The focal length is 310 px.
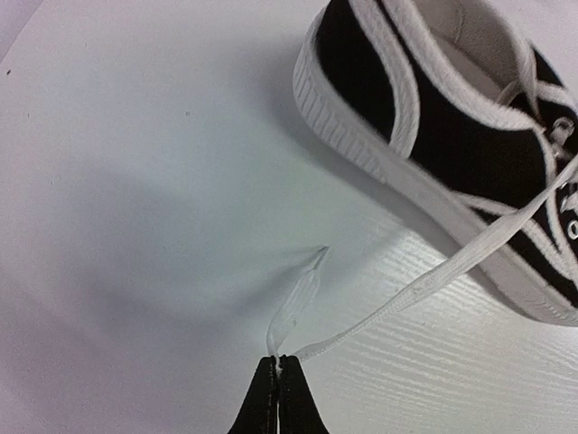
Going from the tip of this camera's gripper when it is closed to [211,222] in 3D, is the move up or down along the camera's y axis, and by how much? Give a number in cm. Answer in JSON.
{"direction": "up", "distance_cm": 4.7}

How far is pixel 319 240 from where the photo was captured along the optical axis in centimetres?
14.4

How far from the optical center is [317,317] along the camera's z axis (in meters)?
0.140

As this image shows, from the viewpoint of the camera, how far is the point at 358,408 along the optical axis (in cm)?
13.4

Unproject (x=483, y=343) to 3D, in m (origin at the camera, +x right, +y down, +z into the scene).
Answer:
(0.112, 0.072, 0.134)

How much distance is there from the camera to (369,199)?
0.145m

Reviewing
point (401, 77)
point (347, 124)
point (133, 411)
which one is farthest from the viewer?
point (133, 411)

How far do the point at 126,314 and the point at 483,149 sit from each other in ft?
0.581

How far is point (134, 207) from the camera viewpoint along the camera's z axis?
0.150 m

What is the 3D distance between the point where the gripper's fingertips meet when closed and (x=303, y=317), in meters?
0.049

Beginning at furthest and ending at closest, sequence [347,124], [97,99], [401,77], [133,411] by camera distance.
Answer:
[97,99] > [133,411] > [347,124] > [401,77]

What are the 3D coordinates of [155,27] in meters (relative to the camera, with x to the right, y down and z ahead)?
(-0.080, -0.119, 0.163)

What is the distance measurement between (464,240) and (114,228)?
0.178 meters

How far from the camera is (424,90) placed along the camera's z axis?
0.083 m

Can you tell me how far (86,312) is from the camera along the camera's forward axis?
0.145 meters

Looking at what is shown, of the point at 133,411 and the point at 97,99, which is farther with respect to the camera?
the point at 97,99

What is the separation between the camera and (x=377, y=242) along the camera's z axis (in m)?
0.143

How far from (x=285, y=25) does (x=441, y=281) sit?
0.541 ft

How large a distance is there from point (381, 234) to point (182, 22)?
17.2cm

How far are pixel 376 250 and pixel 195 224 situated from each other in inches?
3.49

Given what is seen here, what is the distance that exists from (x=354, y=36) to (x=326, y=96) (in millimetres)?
28

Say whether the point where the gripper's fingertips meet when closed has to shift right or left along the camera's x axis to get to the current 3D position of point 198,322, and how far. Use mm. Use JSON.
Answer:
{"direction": "left", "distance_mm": 40}

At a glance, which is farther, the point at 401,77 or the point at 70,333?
the point at 70,333

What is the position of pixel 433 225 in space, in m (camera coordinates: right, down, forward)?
(0.077, 0.007, 0.142)

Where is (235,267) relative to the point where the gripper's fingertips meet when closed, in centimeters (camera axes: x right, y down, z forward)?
(-2.1, -2.6, 5.2)

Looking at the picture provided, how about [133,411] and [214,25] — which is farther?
[214,25]

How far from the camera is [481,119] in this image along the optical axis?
0.080m
